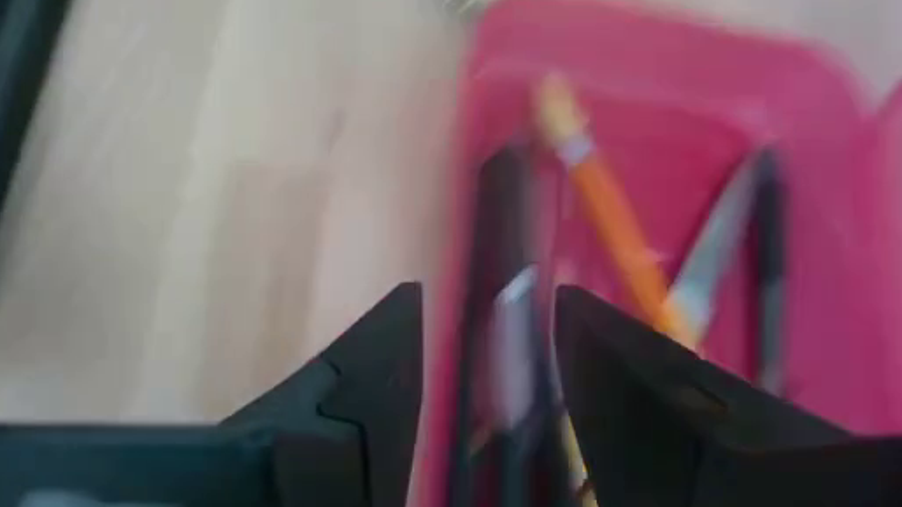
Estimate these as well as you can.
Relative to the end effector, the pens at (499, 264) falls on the right.
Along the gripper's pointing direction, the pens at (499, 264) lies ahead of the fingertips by 6.1 cm.
